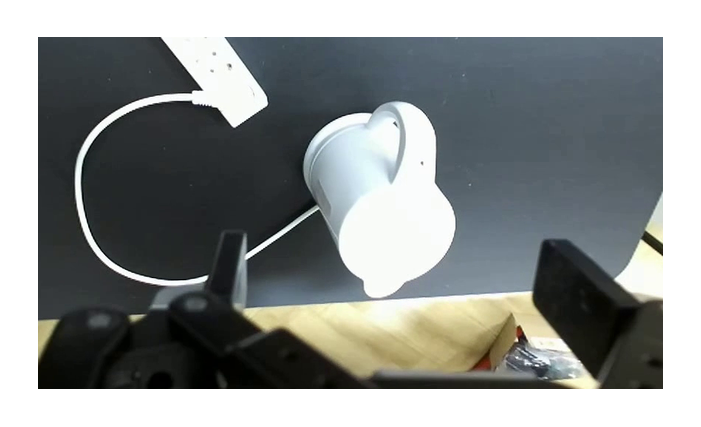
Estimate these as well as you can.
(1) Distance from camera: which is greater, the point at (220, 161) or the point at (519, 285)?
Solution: The point at (519, 285).
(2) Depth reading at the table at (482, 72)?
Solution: 68.6 cm.
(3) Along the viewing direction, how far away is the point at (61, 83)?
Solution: 56.1 cm.
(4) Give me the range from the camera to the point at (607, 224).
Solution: 87.9 cm.
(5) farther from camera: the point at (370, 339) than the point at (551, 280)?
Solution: Yes.
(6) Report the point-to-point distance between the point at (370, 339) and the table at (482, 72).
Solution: 143.2 cm.
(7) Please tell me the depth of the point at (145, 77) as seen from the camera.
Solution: 58.0 cm.
